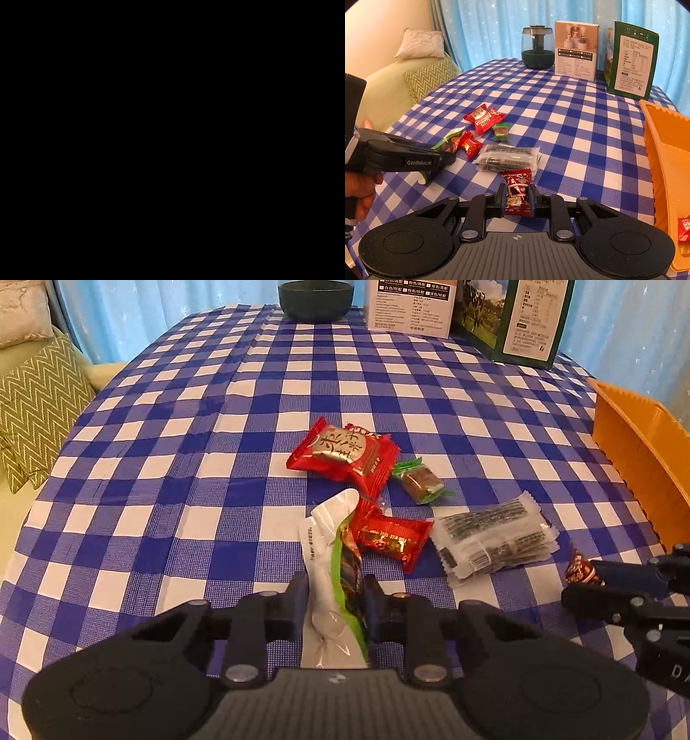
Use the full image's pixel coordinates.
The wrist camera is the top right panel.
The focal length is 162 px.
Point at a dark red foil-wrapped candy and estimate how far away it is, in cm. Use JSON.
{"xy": [517, 191], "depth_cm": 13.6}
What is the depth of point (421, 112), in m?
0.373
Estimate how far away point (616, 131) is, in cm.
25.5
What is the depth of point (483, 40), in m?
0.975
